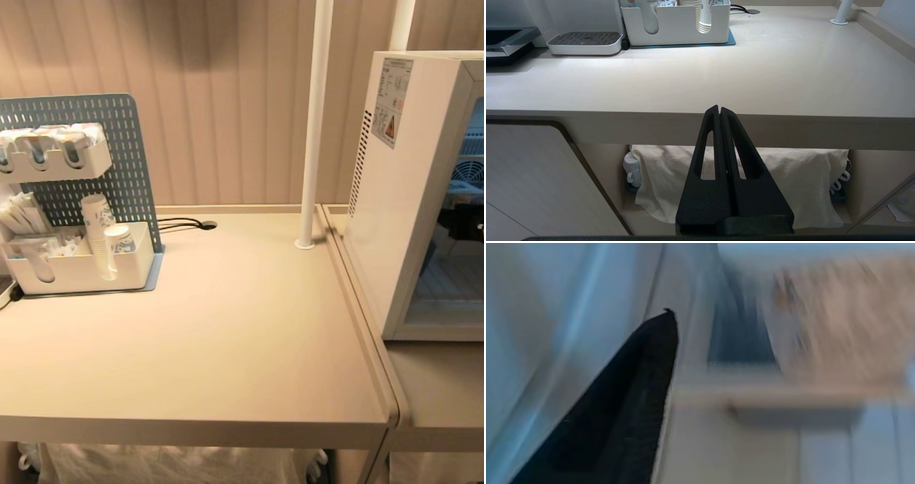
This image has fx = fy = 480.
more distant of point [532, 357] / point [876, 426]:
Point [876, 426].
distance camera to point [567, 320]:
13.6 centimetres.
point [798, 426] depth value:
29.9 centimetres.
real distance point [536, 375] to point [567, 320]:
1.8 centimetres.
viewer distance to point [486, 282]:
10.9 centimetres.
